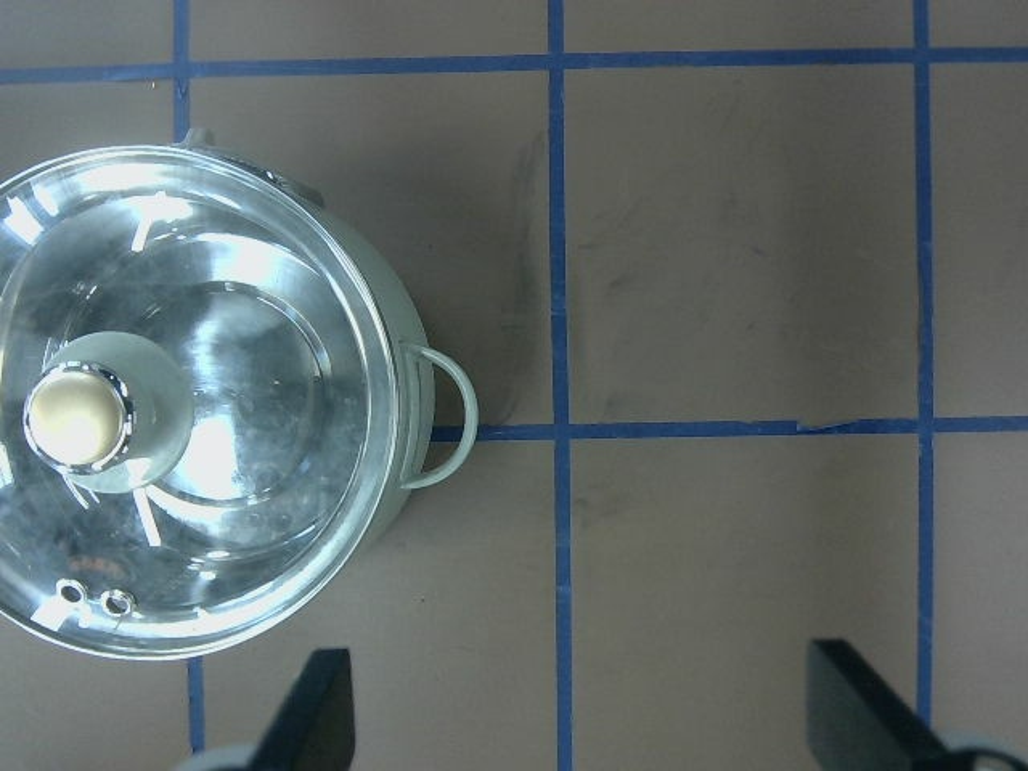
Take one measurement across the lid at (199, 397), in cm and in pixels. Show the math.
Physical size: about 23.8 cm
Endpoints: (199, 153), (199, 652)
Size in the image = 652 - 153 = 499 px
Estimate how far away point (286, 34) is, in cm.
47.6
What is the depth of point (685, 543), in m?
0.484
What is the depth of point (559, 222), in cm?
47.9
